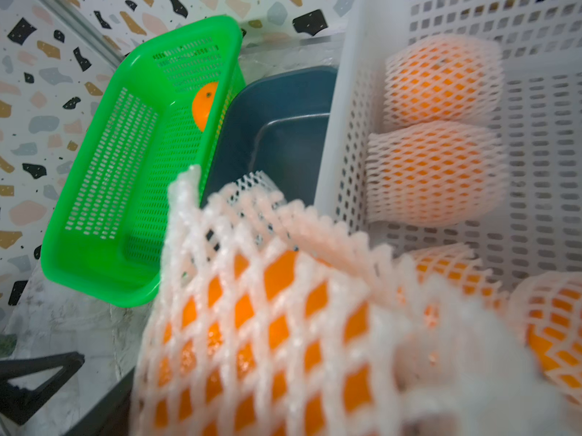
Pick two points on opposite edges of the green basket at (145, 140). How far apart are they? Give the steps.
Physical span ≈ 36.9 cm
Edge pixels: (89, 294), (203, 19)
Apparent span = √((203 − 89)² + (294 − 19)²) = 298 px
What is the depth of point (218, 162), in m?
0.29
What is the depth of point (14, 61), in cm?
49.8
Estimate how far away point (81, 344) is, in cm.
39.6
